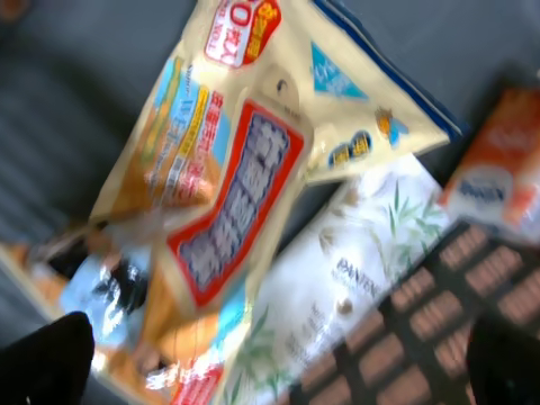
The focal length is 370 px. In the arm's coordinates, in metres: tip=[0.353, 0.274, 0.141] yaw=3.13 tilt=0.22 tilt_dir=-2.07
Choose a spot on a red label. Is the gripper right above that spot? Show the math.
Red label: pixel (210, 245)
Going straight down, the gripper lands at: (257, 255)
Error right in the picture ≈ -0.020 m
Error up in the picture ≈ -0.006 m (as if seen from straight overhead; perspective puts the point's pixel above the landing spot)
Picture right, in the arm's axes = (cos(yaw), sin(yaw)) = (cos(3.13), sin(3.13)) = (-1.000, 0.012)
Picture up, in the arm's axes = (-sin(yaw), cos(yaw)) = (-0.012, -1.000)
Move = error right × picture right + error up × picture up = -0.020 × (-1.000, 0.012) + (-0.006) × (-0.012, -1.000) = (0.020, 0.006) m
Goal = tip + move = (0.353, 0.274) + (0.020, 0.006) = (0.373, 0.280) m
Distance to move = √(0.020² + 0.006²) = 0.021 m
Lined up (within 0.02 m)? 0.021 ≥ 0.02, so no
